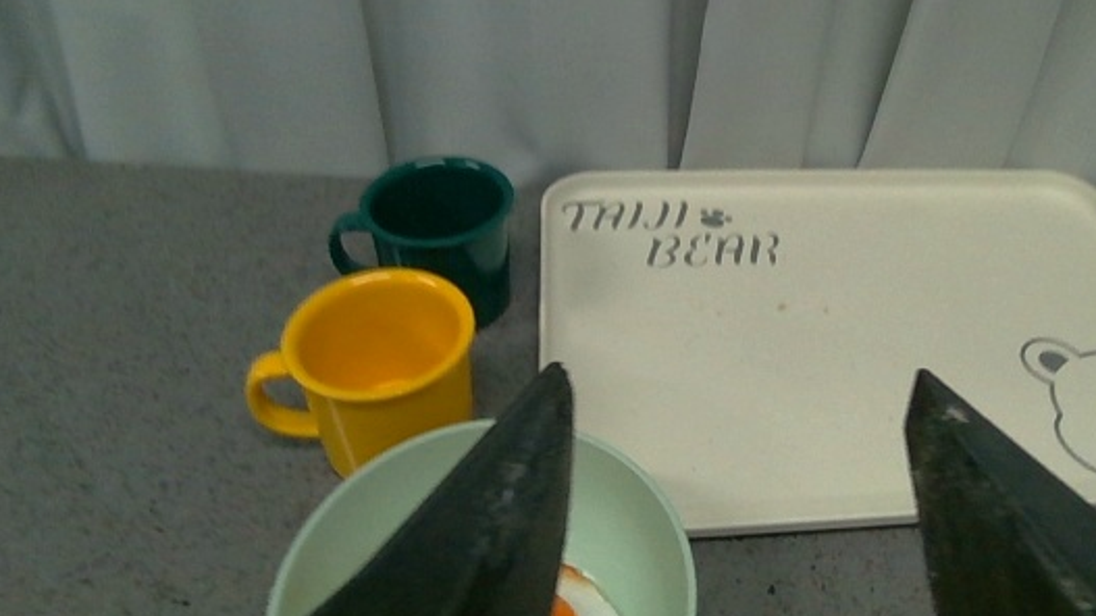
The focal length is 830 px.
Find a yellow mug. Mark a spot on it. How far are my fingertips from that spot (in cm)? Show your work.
Where the fingertips would meet: at (739, 392), depth ≈ 10.2 cm
Yellow mug: at (377, 356), depth ≈ 37.0 cm
Ahead = object depth − fingertip depth = 37.0 − 10.2 = 26.8 cm
Right of the fingertips ≈ -13.4 cm
Down from the fingertips ≈ 3.3 cm
Straight-line distance = √(ahead² + right² + down²) = √(26.8² + (-13.4)² + 3.3²) = 30.1 cm
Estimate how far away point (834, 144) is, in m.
0.557
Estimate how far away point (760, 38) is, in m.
0.490
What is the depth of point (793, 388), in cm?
41.9
